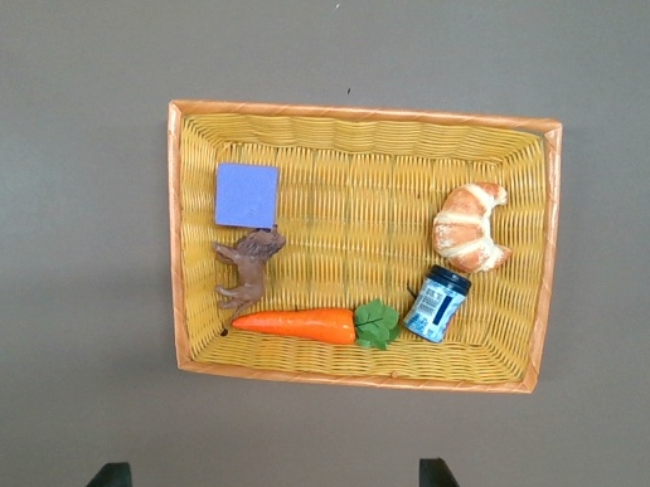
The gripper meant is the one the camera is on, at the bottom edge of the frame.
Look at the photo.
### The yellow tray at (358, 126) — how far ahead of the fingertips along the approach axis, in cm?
approximately 34.4 cm

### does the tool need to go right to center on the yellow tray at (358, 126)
yes

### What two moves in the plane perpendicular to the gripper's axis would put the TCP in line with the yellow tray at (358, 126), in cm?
right: 6.2 cm, up: 18.4 cm

